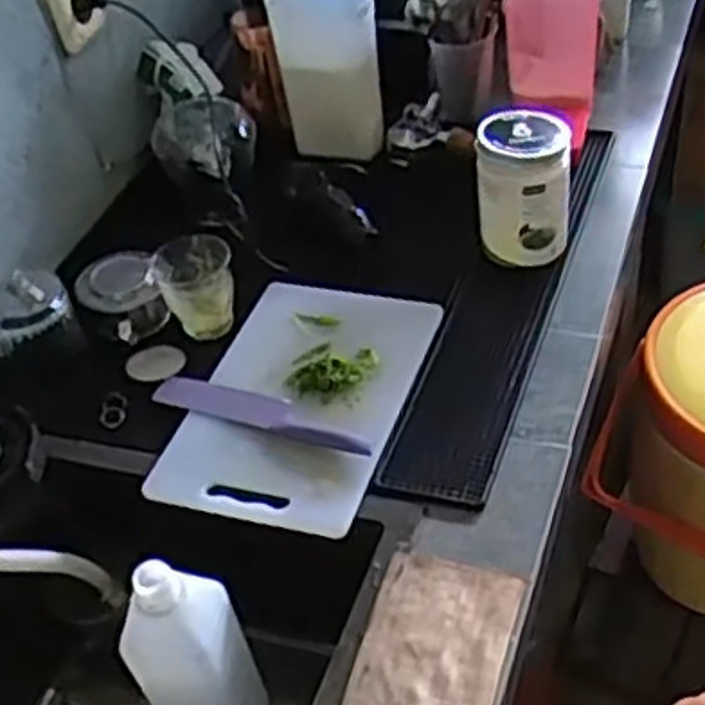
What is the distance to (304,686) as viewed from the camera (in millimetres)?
977

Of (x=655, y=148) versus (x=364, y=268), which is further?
(x=655, y=148)

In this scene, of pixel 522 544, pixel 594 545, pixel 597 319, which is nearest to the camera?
pixel 522 544

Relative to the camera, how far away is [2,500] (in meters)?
0.876

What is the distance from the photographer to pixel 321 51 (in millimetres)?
1154

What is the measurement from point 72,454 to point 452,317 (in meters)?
0.383

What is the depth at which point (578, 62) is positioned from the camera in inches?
48.19

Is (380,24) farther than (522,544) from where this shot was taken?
Yes

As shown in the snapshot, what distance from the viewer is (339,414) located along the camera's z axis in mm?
908

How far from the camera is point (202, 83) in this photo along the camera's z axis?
113.5 cm

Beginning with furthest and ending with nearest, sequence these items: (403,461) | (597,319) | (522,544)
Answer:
(597,319)
(403,461)
(522,544)

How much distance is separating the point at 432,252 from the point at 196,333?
25.4 cm

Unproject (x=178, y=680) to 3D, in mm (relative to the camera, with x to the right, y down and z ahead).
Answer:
(-137, 260, 789)

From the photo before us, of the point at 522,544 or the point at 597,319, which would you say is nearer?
the point at 522,544

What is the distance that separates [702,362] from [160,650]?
0.665 meters

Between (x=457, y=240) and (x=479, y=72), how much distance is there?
0.253 m

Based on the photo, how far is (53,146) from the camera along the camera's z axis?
1107 millimetres

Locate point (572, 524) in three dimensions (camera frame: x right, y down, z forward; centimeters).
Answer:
(29.8, 23.3, 133.8)

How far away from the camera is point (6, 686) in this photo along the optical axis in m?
0.905

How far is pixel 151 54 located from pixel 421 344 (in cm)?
50.2

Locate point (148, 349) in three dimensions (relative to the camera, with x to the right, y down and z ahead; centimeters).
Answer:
(-20.2, -0.1, 102.6)

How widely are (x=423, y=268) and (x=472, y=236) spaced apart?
0.078 m

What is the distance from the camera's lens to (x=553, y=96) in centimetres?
126.4
